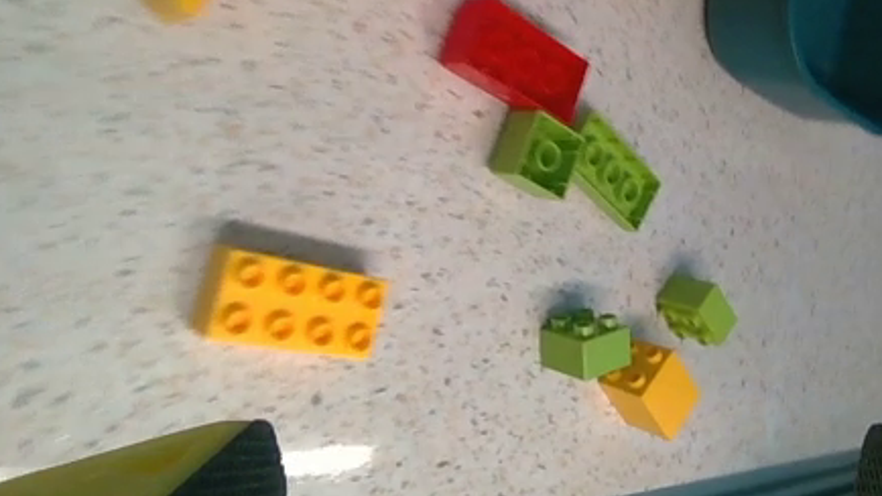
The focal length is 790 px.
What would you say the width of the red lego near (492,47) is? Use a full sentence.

Side to side, the width of the red lego near (492,47) is about 1.4 inches.

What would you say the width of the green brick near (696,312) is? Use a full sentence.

Side to side, the width of the green brick near (696,312) is about 1.3 inches.

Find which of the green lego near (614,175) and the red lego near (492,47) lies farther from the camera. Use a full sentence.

From the camera's viewpoint, the farther of the green lego near (614,175) and the red lego near (492,47) is the green lego.

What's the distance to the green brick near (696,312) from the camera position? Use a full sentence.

The estimated depth of the green brick near (696,312) from the camera is 16.6 inches.

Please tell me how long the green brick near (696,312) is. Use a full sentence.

At full length, the green brick near (696,312) measures close to 1.8 inches.

